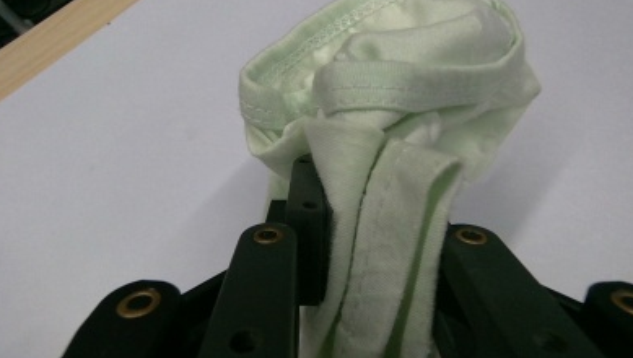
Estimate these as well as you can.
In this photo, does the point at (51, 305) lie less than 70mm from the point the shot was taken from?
No
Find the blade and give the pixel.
Not in view
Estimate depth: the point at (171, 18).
About 267mm
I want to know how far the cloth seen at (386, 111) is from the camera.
About 89mm
